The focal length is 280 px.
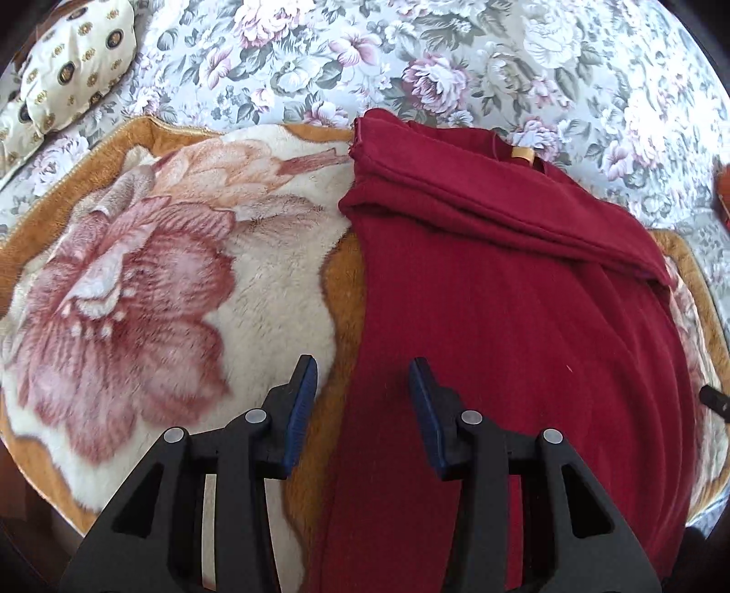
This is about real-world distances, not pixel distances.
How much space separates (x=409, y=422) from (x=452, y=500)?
4.3 centimetres

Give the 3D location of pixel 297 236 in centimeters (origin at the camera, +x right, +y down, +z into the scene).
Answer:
(-4.5, -4.3, 19.0)

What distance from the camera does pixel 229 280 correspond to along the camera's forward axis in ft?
0.53

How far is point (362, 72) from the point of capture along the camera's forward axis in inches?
10.34

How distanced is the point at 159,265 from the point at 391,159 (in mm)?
185

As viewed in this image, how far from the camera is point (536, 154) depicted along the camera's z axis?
29.1 cm

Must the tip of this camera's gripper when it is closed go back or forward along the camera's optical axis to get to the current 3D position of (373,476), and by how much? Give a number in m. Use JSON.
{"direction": "back", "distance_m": 0.027}

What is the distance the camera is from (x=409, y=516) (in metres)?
0.09

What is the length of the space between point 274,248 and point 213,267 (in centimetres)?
4.3

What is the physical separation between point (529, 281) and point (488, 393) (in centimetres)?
9.1

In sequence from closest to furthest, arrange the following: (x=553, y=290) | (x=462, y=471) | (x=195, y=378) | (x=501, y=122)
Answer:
(x=462, y=471) → (x=195, y=378) → (x=553, y=290) → (x=501, y=122)

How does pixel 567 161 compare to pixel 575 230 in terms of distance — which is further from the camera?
pixel 567 161

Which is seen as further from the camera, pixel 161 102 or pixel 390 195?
pixel 161 102

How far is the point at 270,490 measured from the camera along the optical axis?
101 millimetres

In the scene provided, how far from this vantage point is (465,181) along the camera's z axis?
0.20 meters

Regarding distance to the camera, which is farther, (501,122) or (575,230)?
(501,122)

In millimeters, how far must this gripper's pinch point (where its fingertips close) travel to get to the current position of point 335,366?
15

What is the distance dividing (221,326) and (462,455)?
134 mm

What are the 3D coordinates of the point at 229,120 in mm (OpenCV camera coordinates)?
(-191, -259, 314)

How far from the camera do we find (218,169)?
9.51 inches

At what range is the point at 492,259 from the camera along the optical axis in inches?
7.03

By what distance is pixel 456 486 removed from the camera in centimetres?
9.8

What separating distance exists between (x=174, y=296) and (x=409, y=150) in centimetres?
20.0

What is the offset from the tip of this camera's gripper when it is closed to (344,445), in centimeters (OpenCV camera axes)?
(-0.7, 3.0, -1.9)

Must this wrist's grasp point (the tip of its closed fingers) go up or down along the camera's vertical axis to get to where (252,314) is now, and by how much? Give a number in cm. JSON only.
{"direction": "up", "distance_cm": 2.6}

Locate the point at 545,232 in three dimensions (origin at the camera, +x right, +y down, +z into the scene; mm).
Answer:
(143, -52, 181)

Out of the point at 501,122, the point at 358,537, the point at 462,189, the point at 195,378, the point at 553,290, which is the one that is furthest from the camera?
the point at 501,122
